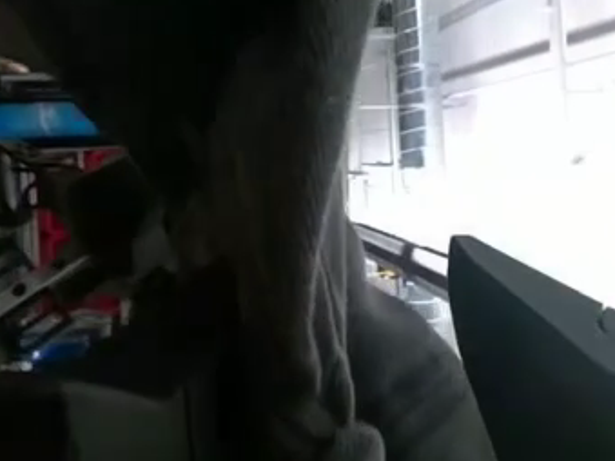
Looking at the image, is the hat seen at (249, 104) situated on the gripper's left or right? Answer: left
What up/down adjustment of the end effector, in its own frame, centers it on the hat seen at (249, 104), in m? Answer: up 0.035 m
